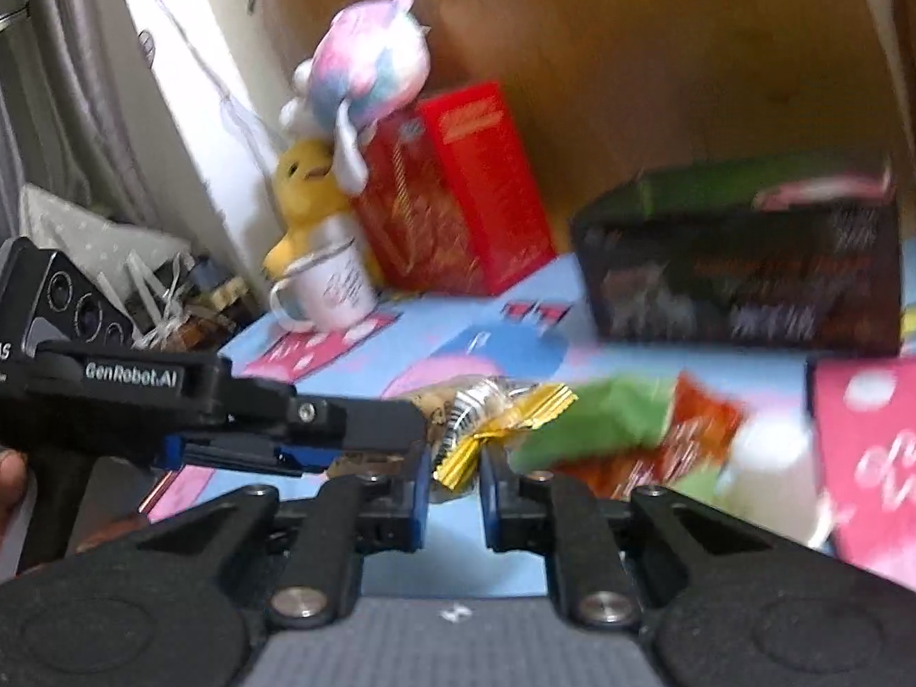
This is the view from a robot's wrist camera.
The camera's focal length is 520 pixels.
The red box at (451, 214) or the white mug at (331, 287): which is wider in real life?
(a) the white mug
(b) the red box
b
Horizontally in the photo, is the path from the dark box at (776, 252) to the green packet at (622, 412) to the right or to the left?
(a) left
(b) right
a
State whether the white mug at (331, 287) lies to the right or left of the green packet at (622, 412) as seen in the image.
(a) left
(b) right
a
Which is it for the green packet at (622, 412) to reach the white mug at (331, 287): farther from the camera, or closer to it?
(a) farther
(b) closer
a
To bring the green packet at (622, 412) over to the dark box at (776, 252), does the robot need to move it down or up in the image?
(a) up
(b) down
a
Does the white mug at (331, 287) have to move farther from or closer to the camera to get to the dark box at (776, 252)?
(a) farther
(b) closer
b
